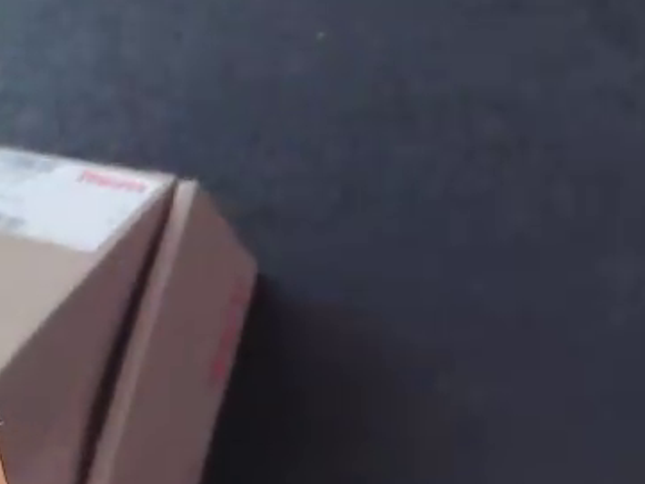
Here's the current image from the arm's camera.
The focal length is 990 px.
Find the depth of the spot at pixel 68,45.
The camera is 0.464m from the spot at pixel 68,45.
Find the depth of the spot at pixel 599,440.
The camera is 0.349m from the spot at pixel 599,440.
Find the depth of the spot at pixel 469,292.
The camera is 0.381m from the spot at pixel 469,292.
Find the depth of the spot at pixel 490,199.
The camera is 0.393m from the spot at pixel 490,199.
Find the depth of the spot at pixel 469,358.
The camera is 0.371m from the spot at pixel 469,358.
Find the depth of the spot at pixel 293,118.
The camera is 0.424m from the spot at pixel 293,118.
